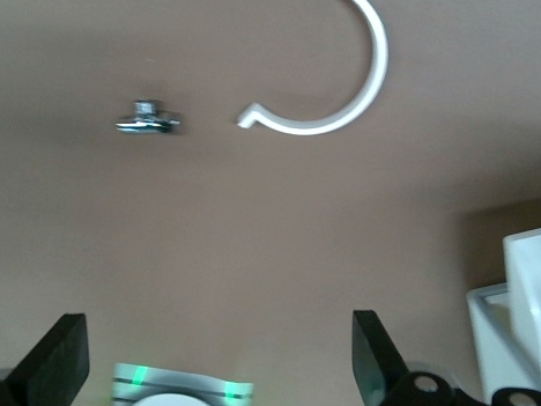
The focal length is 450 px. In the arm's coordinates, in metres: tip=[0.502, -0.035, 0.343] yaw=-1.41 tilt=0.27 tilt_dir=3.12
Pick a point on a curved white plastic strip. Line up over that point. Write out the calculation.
Curved white plastic strip: pixel (256, 112)
Going straight down, the gripper lands at: (256, 98)
Gap right in the image ~ 0.000 m
Gap up in the image ~ -0.012 m
Image right, in the arm's axes = (cos(yaw), sin(yaw)) = (cos(-1.41), sin(-1.41)) = (0.160, -0.987)
Image up, in the arm's axes = (-sin(yaw), cos(yaw)) = (0.987, 0.160)
Move = gap right * image right + gap up * image up = 0.000 * (0.160, -0.987) + (-0.012) * (0.987, 0.160) = (-0.012, -0.002) m
Target = tip + move = (0.502, -0.035) + (-0.012, -0.002) = (0.490, -0.037) m
Length of the move = sqrt((-0.012)**2 + (-0.002)**2) = 0.012 m
Lined up to begin with (within 0.02 m)? 0.012 < 0.02, so yes
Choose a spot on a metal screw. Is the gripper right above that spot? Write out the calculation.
Metal screw: pixel (520, 400)
Going straight down, the gripper lands at: (256, 98)
Gap right in the image ~ 0.072 m
Gap up in the image ~ 0.031 m (measured parallel to the ground, though from here the point appears below the landing spot)
Image right, in the arm's axes = (cos(yaw), sin(yaw)) = (cos(-1.41), sin(-1.41)) = (0.160, -0.987)
Image up, in the arm's axes = (-sin(yaw), cos(yaw)) = (0.987, 0.160)
Move = gap right * image right + gap up * image up = 0.072 * (0.160, -0.987) + 0.031 * (0.987, 0.160) = (0.042, -0.066) m
Target = tip + move = (0.502, -0.035) + (0.042, -0.066) = (0.544, -0.101) m
Length of the move = sqrt(0.042**2 + (-0.066)**2) = 0.078 m
Lined up (within 0.02 m)? 0.078 >= 0.02, so no
